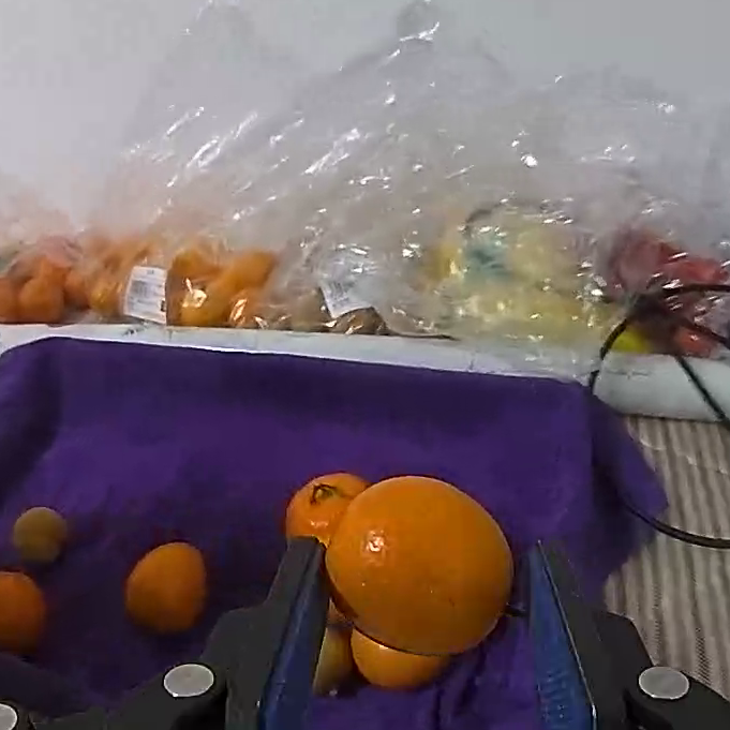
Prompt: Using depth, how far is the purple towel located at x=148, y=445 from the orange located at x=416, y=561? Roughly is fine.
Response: It comes to 28 cm.

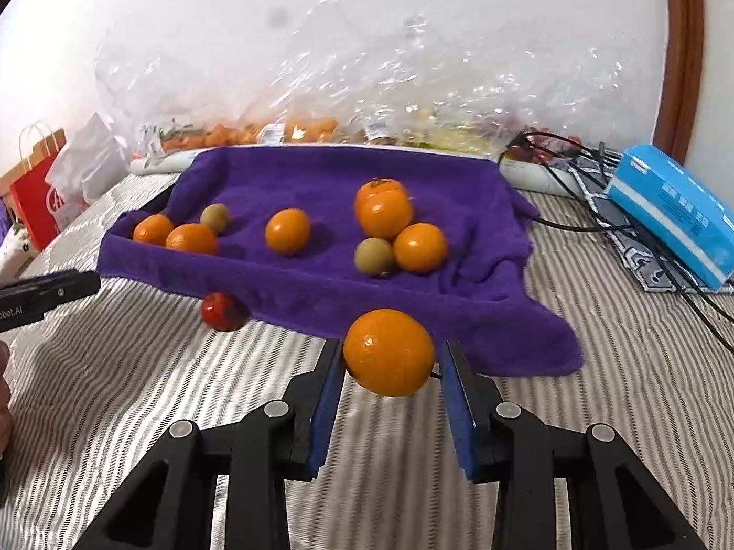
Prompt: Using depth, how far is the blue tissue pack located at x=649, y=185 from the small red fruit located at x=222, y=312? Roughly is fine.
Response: It comes to 36 cm.

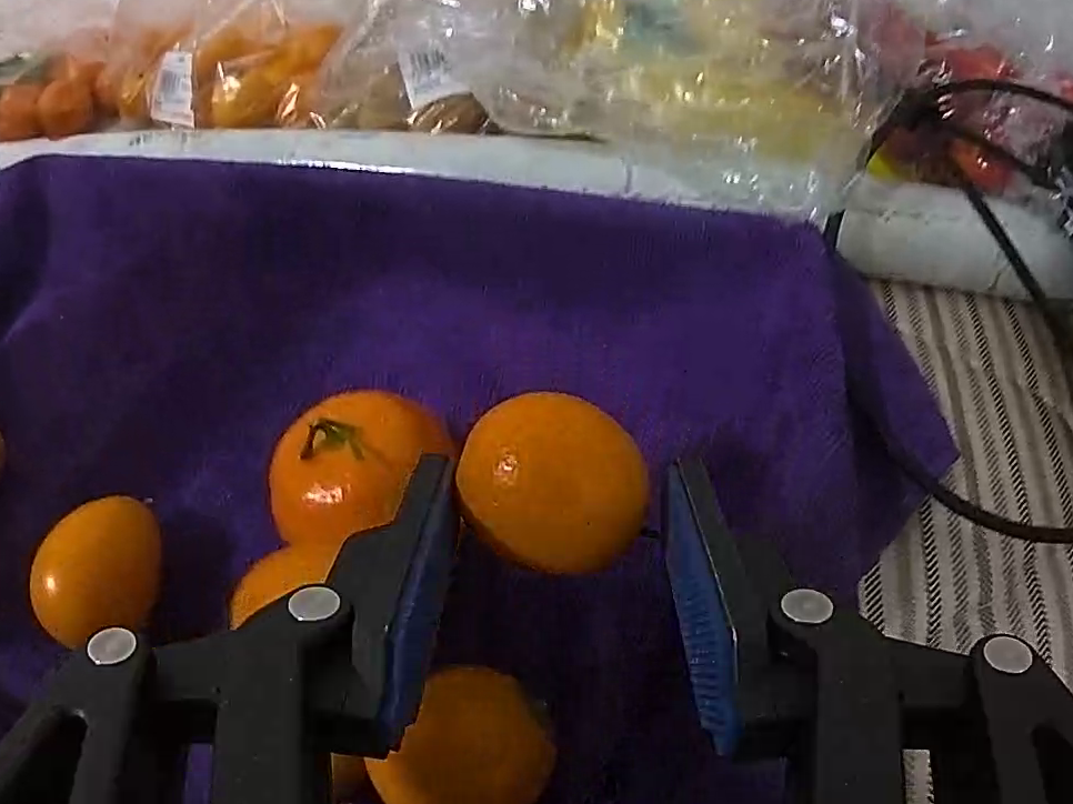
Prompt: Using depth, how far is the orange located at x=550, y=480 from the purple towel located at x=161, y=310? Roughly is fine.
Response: It comes to 18 cm.

